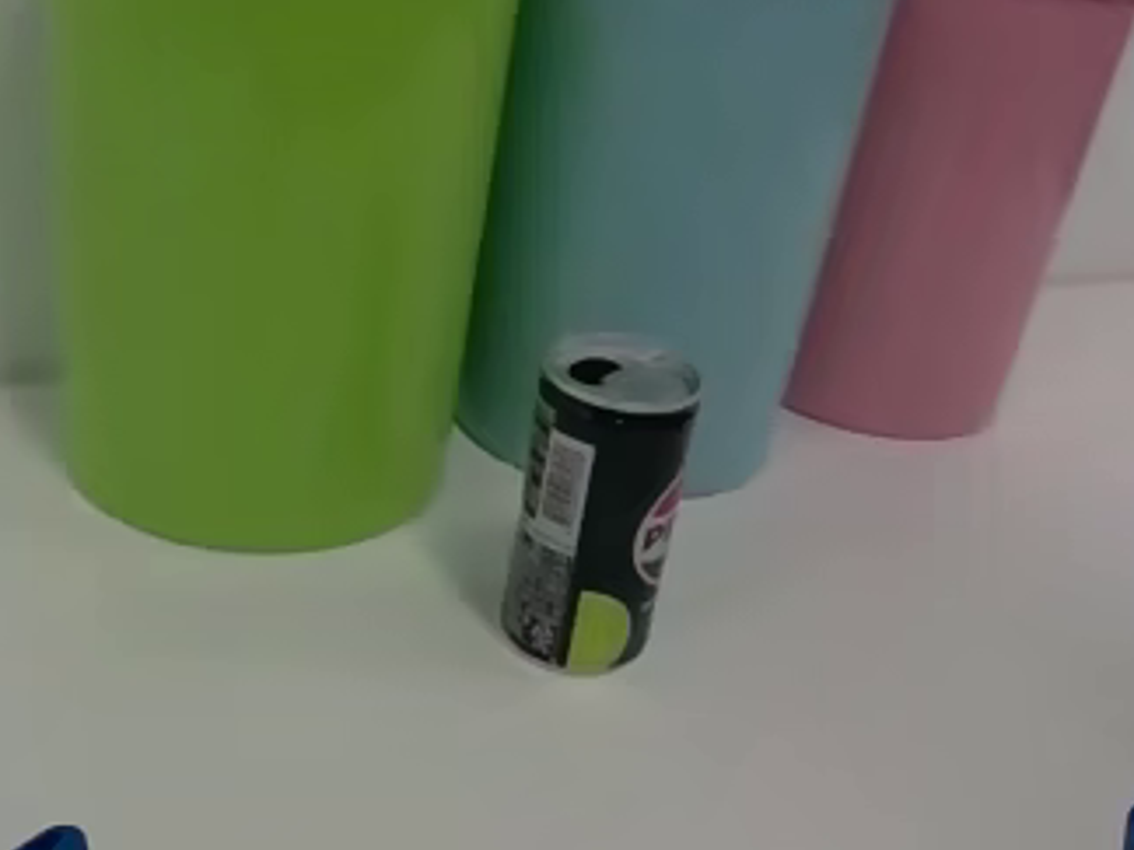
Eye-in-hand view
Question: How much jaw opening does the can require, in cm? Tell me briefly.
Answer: Best guess: 5.0 centimeters.

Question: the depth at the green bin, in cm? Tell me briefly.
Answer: 42.9 centimeters from the camera.

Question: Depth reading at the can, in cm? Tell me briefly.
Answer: It's 43.2 centimeters away.

